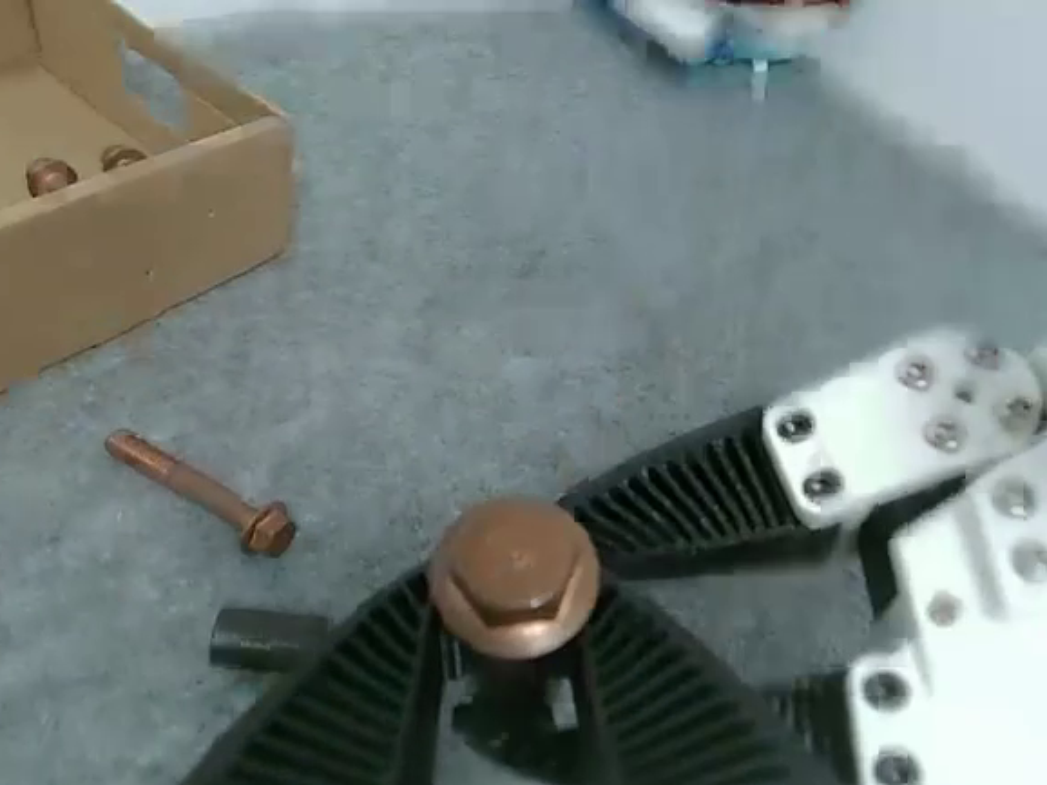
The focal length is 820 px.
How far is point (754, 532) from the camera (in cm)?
13.2
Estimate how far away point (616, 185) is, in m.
0.500
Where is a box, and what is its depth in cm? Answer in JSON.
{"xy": [145, 202], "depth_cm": 29.2}
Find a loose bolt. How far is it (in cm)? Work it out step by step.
Pixel: (189, 492)
Edge pixels: (109, 453), (291, 539)
Apparent span = √((291 − 109)² + (539 − 453)²) = 201 px
Physical span ≈ 7.3 cm
Distance = focal length × physical span / apparent span = 820 × 7.3 / 201 = 29.8 cm
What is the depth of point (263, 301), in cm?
35.5
